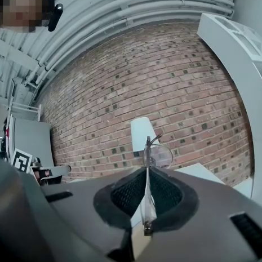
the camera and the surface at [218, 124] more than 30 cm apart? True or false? true
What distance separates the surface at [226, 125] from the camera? Along the camera's viewing axis, the surface at [226, 125] is 38.0 cm out.
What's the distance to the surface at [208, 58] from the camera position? Measured from the camera, the surface at [208, 58] is 41.1 cm away.
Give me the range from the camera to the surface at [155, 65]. The camera sees the surface at [155, 65] at a depth of 58.5 cm.
